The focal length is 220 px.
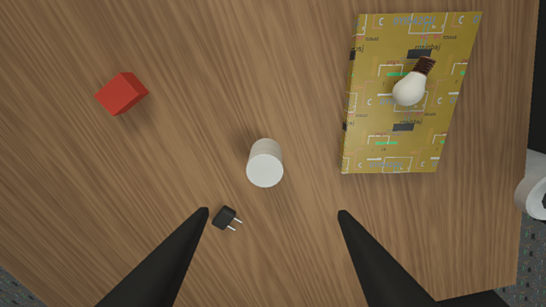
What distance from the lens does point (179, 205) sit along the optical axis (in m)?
0.34

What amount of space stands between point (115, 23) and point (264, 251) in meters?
0.38

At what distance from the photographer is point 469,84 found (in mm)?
269

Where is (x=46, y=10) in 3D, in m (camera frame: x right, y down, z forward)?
(-0.252, -0.159, 0.240)

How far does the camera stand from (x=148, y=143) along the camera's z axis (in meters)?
0.30

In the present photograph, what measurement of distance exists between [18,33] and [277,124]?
31.9 centimetres

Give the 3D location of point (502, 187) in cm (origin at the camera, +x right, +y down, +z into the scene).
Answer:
(34.4, 5.1, 32.4)

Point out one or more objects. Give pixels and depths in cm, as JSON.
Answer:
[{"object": "bulb", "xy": [413, 83], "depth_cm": 22.7}, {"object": "cylinder", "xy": [264, 163], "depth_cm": 24.5}, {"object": "block", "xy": [121, 93], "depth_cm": 25.0}, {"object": "book", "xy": [374, 80], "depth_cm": 25.2}, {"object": "plug", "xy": [225, 218], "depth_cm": 32.9}]

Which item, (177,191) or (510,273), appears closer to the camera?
(177,191)

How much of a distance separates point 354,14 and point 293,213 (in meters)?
0.28

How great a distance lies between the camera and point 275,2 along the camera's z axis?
23.7cm

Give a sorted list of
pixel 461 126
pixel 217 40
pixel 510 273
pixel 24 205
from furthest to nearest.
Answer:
pixel 510 273 → pixel 24 205 → pixel 461 126 → pixel 217 40

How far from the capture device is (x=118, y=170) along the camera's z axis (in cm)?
31.5

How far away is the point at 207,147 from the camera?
30.1cm

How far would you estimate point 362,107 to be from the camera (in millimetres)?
264

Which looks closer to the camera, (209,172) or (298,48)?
(298,48)

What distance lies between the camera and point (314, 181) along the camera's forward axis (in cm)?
32.1

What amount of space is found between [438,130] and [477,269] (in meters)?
0.31
